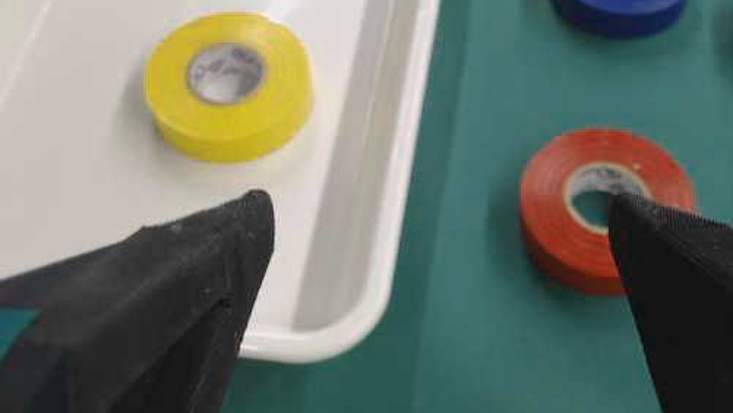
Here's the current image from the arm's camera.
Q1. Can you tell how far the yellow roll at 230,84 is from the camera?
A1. 0.439 m

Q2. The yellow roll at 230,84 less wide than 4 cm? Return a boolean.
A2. False

